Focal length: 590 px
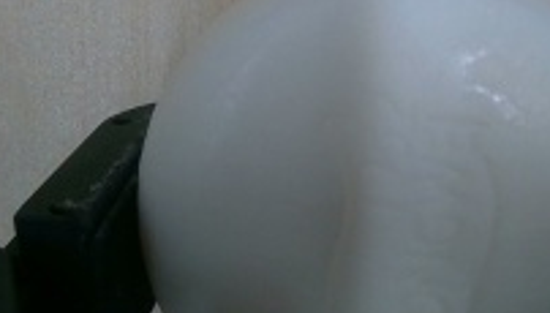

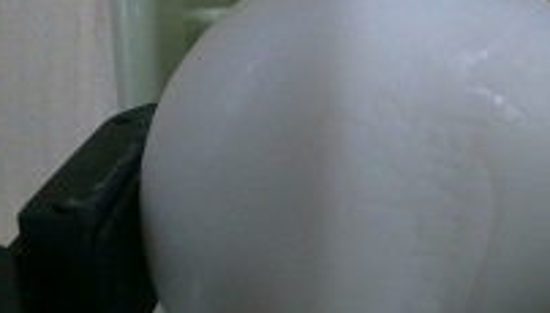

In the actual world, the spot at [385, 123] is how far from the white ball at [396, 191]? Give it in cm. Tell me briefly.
approx 0.8 cm
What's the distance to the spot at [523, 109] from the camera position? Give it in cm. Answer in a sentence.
The depth is 6.3 cm.
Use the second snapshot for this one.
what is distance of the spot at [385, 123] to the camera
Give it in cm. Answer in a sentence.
The depth is 6.3 cm.
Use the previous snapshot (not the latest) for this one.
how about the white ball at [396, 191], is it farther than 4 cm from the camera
Yes.
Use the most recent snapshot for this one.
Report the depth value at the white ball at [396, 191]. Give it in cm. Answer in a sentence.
The white ball at [396, 191] sits about 6.5 cm away.
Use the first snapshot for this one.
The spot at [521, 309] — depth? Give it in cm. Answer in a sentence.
The camera is 6.7 cm from the spot at [521, 309].
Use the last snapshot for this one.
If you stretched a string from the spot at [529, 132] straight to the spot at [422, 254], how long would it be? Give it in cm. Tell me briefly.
Around 1.8 cm, point to point.
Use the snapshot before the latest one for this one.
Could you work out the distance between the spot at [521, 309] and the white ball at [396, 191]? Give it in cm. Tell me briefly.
About 2.1 cm, straight-line.
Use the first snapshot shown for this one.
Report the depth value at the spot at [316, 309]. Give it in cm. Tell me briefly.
Maybe 6.8 cm.
